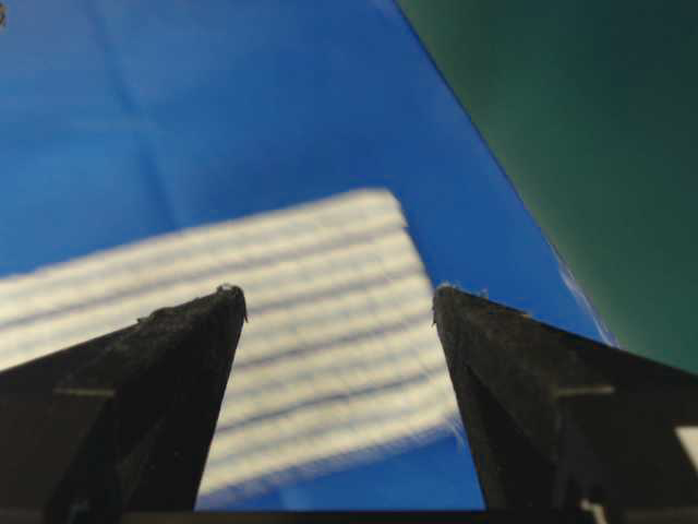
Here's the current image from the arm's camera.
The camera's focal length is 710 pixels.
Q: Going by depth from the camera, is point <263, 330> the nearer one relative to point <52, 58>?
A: yes
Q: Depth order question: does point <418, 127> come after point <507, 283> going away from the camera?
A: yes
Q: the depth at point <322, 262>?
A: 14.7in
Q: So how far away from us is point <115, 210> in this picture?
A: 15.3in
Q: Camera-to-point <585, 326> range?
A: 14.1in
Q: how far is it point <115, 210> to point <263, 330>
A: 4.4in
